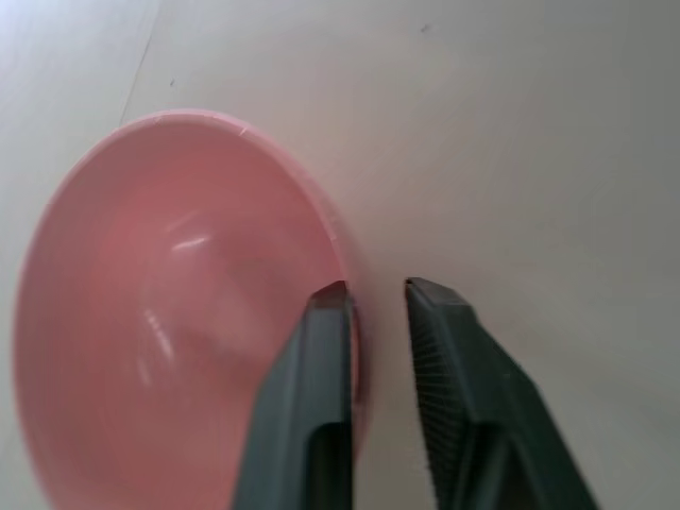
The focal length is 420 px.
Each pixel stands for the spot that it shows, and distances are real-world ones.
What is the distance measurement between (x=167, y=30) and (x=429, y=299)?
223mm

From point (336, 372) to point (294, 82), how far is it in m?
0.142

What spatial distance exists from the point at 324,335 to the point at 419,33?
0.395 ft

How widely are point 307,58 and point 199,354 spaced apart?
4.95 inches

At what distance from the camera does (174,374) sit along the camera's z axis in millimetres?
163

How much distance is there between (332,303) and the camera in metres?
0.077

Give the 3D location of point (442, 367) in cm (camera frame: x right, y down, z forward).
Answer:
(1.7, 1.9, 7.1)

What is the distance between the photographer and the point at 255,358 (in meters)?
0.153

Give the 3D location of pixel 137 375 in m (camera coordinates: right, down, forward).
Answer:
(-0.078, 0.046, 0.161)

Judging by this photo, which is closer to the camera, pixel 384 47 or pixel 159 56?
pixel 384 47

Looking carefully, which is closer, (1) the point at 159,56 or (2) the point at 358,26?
(2) the point at 358,26

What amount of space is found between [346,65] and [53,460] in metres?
0.171

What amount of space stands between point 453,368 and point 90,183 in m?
0.133

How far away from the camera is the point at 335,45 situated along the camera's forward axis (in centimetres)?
16.2

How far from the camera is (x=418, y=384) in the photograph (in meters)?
0.088

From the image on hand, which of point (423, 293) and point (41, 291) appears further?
point (41, 291)

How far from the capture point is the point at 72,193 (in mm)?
142

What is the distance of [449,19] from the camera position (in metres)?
0.138

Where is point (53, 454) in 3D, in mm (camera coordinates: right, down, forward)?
(-94, 65, 136)

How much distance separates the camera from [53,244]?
14.6cm

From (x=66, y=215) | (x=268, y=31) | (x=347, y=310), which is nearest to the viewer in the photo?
(x=347, y=310)

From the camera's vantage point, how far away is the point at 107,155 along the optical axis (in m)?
0.134

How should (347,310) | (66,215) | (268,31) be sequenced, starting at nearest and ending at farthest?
(347,310), (66,215), (268,31)
